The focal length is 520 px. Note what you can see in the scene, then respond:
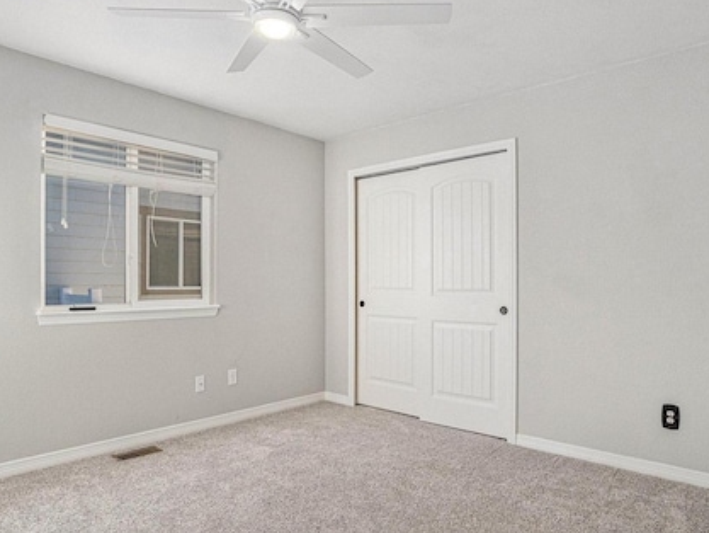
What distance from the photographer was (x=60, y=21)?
2.67 m

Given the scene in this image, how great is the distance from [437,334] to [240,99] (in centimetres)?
228

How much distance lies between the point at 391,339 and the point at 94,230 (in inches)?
95.0

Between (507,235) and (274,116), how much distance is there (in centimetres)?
201

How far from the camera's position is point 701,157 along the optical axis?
9.67 feet

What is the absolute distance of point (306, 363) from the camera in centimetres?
466

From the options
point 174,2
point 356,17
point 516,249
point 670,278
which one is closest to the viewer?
point 356,17

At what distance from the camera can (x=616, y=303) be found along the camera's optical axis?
3.20 metres

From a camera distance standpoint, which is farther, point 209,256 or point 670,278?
point 209,256

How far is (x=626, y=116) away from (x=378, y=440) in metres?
2.56

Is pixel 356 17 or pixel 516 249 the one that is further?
pixel 516 249

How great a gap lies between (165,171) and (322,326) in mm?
1942

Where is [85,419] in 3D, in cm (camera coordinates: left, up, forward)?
(169, -97, 316)

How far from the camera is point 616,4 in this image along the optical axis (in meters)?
2.59

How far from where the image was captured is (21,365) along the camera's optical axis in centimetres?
290

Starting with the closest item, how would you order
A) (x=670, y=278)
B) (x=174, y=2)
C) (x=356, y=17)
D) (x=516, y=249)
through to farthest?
(x=356, y=17), (x=174, y=2), (x=670, y=278), (x=516, y=249)

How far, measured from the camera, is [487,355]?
3801 millimetres

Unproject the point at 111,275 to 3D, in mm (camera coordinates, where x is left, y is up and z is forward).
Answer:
(1623, -64, 3432)

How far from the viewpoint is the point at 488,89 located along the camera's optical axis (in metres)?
3.67

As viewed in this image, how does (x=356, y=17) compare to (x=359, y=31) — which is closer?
(x=356, y=17)

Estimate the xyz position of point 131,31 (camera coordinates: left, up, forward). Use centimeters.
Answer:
(116, 121, 278)

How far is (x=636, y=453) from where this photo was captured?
3.07 meters

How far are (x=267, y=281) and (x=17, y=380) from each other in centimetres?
197
